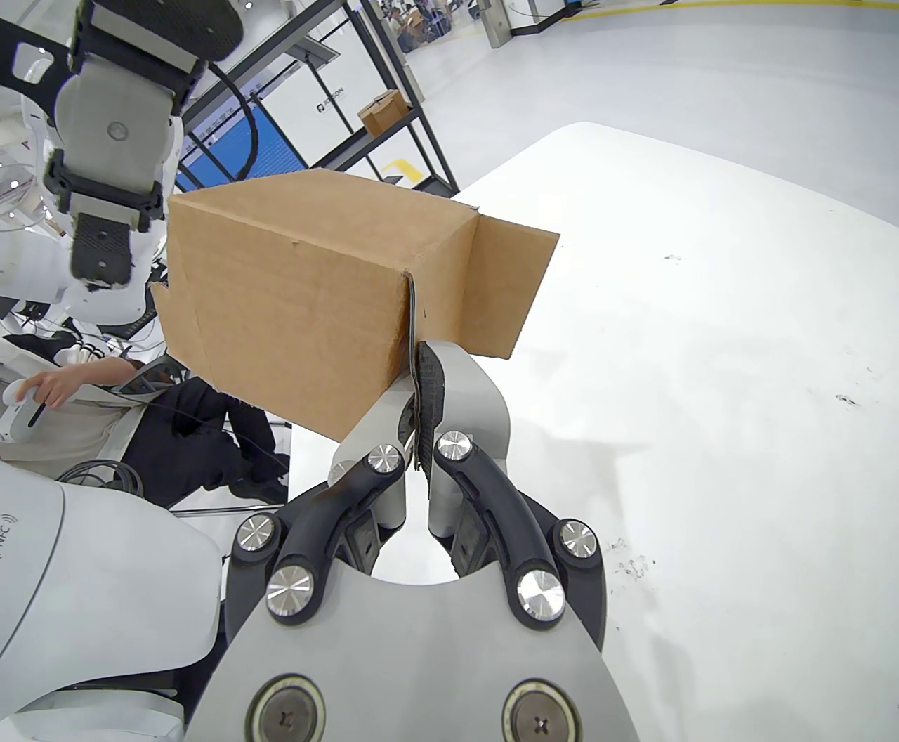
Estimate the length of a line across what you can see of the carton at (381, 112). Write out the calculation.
Physical span ≈ 16.3 cm
Opposite edges: (364, 126), (402, 97)
Span in the image = sqrt((402 - 364)^2 + (126 - 97)^2) = 48 px
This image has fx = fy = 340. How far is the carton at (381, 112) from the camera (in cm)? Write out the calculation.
Distance = focal length * physical span / span in the image = 340 * 16.3 / 48 = 115.5 cm
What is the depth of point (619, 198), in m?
0.39
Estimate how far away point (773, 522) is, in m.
0.17
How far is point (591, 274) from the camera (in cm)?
34.5
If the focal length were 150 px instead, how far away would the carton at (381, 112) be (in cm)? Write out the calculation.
Distance = focal length * physical span / span in the image = 150 * 16.3 / 48 = 50.9 cm
